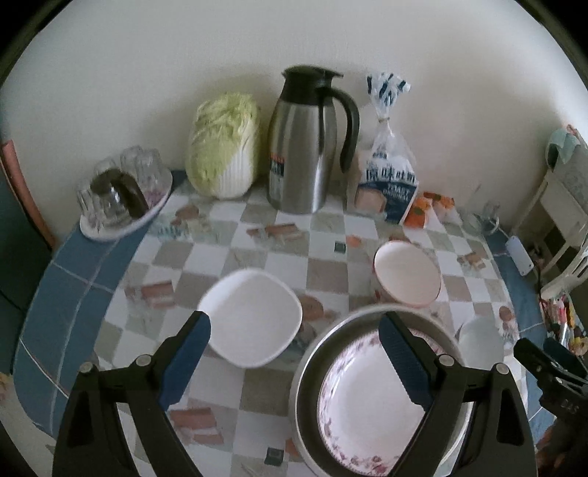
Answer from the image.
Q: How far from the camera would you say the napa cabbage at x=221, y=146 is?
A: Depth: 0.330 m.
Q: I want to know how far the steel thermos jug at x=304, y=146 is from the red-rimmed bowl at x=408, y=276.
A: Approximately 0.268 m.
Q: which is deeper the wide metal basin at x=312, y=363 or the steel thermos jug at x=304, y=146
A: That's the steel thermos jug.
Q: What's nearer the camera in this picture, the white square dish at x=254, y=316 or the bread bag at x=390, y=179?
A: The white square dish is in front.
